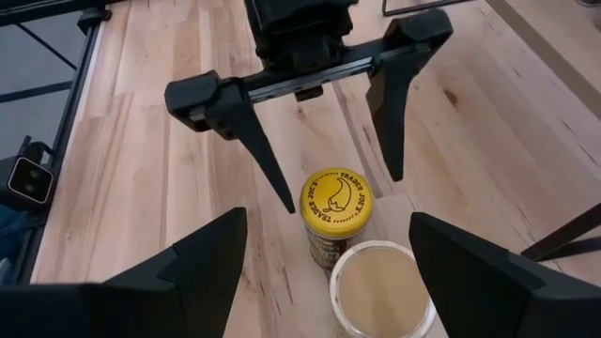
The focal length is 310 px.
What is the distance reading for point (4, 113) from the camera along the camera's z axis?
1.64 metres

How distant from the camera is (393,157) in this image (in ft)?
0.64

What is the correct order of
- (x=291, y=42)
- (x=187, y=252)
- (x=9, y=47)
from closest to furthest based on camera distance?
(x=187, y=252), (x=291, y=42), (x=9, y=47)

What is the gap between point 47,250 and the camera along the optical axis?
1.064 feet

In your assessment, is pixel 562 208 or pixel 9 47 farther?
pixel 9 47

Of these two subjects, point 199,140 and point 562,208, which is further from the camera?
point 199,140

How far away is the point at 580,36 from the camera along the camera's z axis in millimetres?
202

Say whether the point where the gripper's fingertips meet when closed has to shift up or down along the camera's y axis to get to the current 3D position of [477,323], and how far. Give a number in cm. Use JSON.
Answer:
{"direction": "down", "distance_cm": 1.8}

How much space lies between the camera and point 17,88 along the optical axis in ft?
5.71

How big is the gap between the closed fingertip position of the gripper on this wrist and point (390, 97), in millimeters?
114

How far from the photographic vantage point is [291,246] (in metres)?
0.30

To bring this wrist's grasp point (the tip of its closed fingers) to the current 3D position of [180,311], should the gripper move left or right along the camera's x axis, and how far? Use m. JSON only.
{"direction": "left", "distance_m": 0.034}

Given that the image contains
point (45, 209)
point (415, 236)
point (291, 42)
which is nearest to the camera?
point (415, 236)

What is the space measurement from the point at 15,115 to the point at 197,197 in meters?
1.95

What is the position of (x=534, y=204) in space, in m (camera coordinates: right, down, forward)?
(0.231, 0.032, 0.297)

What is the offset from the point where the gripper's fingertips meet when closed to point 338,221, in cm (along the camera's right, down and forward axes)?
(1.3, 1.3, 8.4)

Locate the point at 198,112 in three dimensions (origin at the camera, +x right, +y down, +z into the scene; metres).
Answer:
(-0.064, -0.037, 0.190)

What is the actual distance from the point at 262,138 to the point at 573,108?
1.256ft

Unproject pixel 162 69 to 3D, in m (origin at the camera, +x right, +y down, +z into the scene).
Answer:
(-0.213, -0.158, 0.465)

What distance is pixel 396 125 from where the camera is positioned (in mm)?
193

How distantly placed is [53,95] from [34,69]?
0.35m

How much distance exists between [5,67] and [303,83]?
100.32 inches

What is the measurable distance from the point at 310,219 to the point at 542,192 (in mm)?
259

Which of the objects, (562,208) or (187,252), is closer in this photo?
(187,252)

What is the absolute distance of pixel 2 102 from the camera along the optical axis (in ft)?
5.54

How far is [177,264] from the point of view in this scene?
0.07m

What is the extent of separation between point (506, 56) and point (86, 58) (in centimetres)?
64.2
